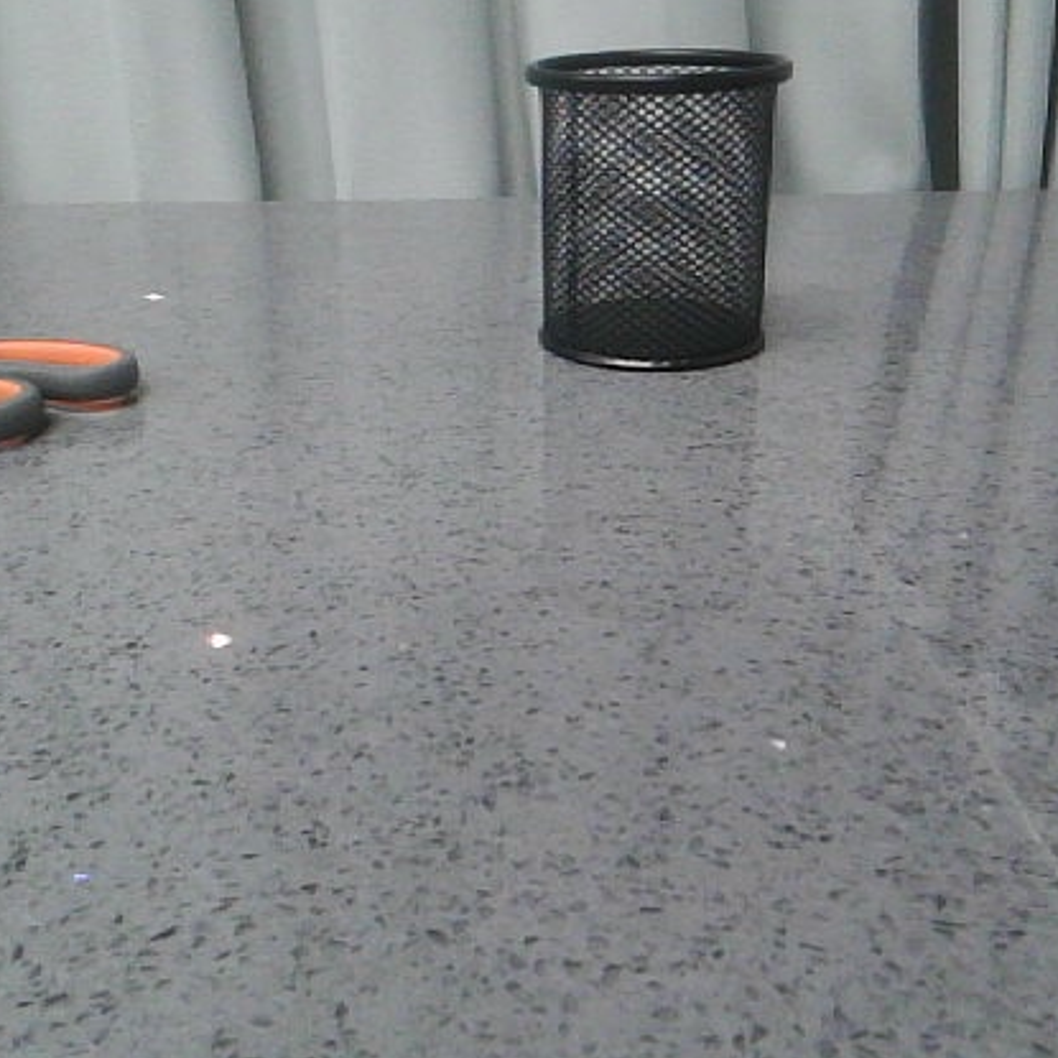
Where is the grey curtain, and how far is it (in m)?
(19, 47), 0.715 m
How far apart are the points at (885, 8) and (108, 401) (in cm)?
51.5
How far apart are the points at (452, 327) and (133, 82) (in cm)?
21.8
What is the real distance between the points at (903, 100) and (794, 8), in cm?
8.2
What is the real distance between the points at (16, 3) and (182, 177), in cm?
14.0
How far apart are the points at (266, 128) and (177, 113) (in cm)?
6.5
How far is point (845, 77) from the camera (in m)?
0.721
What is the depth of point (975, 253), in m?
0.728
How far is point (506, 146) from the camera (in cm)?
74.7
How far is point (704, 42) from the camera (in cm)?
66.8
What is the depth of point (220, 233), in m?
0.708
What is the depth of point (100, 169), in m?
0.735
